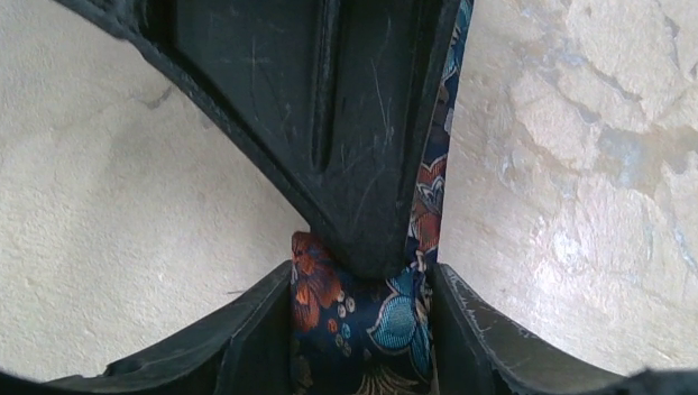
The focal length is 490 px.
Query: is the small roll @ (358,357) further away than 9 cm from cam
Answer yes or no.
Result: yes
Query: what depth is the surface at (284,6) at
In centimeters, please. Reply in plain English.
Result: The surface at (284,6) sits about 9.7 cm away.
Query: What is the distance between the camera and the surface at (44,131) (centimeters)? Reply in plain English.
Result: Roughly 17.2 cm from the viewpoint.
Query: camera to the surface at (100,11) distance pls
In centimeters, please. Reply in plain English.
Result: 9.0 cm, roughly.
